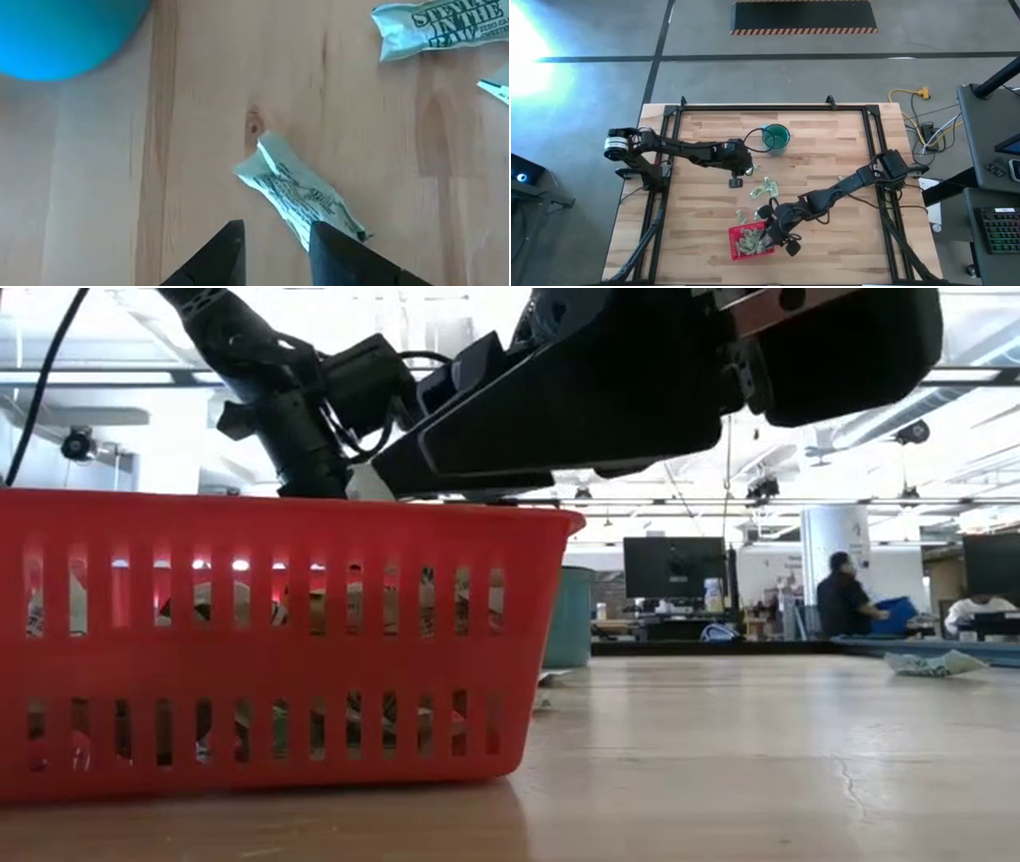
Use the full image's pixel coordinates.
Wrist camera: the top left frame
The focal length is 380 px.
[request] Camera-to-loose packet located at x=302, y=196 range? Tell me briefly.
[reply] About 13.8 cm.
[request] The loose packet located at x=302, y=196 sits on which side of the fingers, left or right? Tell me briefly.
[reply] Should be right.
